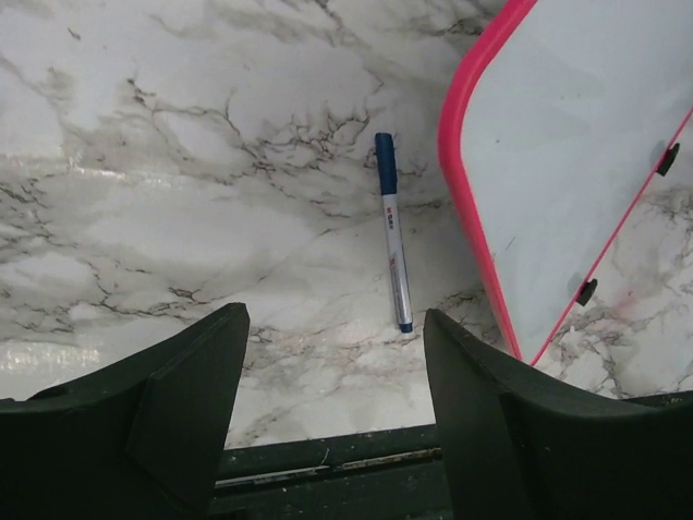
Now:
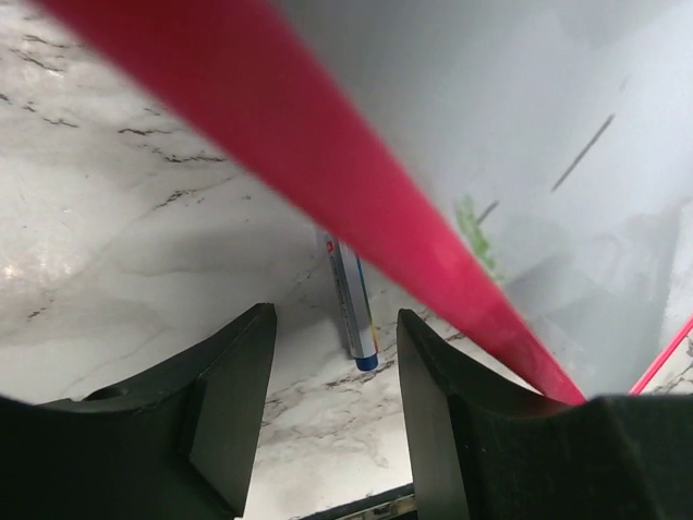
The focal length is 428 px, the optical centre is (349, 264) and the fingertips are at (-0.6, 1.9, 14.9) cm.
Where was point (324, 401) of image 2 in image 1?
[382, 353]
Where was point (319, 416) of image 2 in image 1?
[379, 362]
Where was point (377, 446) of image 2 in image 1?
[409, 391]
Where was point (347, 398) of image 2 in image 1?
[394, 353]
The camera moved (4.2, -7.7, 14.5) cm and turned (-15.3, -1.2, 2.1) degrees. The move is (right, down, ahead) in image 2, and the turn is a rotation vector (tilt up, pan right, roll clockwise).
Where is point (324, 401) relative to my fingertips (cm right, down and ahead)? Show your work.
In image 1: (382, 353)
Lens distortion: small
Without the rotation = (382, 353) rotated by (15.3, 1.2, -2.1) degrees = (391, 236)
Shift in y = 236 − 401 = -165 px
Pixels from centre = 236 − 264 = -28 px
Depth = (focal length × move down − pixels from centre × move ahead) ÷ shift = (428 × (-7.7) − (-28) × 14.5) ÷ (-165) = (-3295.6 − (-406)) ÷ (-165) = -2889.6 ÷ (-165) = 17.5 cm
Right of the camera = (x − centre x) × depth ÷ focal length = (324 − 349) × 17.5 ÷ 428 = -1.0 cm
Down from the camera = (y − centre y) × depth ÷ focal length = (401 − 264) × 17.5 ÷ 428 = 5.6 cm
Offset = (right, down, depth) − fingertips = (-1.0, 5.6, 17.5) − (-0.6, 1.9, 14.9) = (-0.4, 3.7, 2.6) cm
Would the fingertips close on that exact spot? no
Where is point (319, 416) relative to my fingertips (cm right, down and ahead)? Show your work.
In image 1: (379, 362)
Lens distortion: small
Without the rotation = (379, 362) rotated by (15.3, 1.2, -2.1) degrees = (389, 245)
Shift in y = 245 − 416 = -171 px
Pixels from centre = 245 − 264 = -19 px
Depth = (focal length × move down − pixels from centre × move ahead) ÷ shift = (428 × (-7.7) − (-19) × 14.5) ÷ (-171) = (-3295.6 − (-275.5)) ÷ (-171) = -3020.1 ÷ (-171) = 17.7 cm
Right of the camera = (x − centre x) × depth ÷ focal length = (319 − 349) × 17.7 ÷ 428 = -1.2 cm
Down from the camera = (y − centre y) × depth ÷ focal length = (416 − 264) × 17.7 ÷ 428 = 6.3 cm
Offset = (right, down, depth) − fingertips = (-1.2, 6.3, 17.7) − (-0.6, 1.9, 14.9) = (-0.6, 4.4, 2.8) cm
Would the fingertips close on that exact spot? no
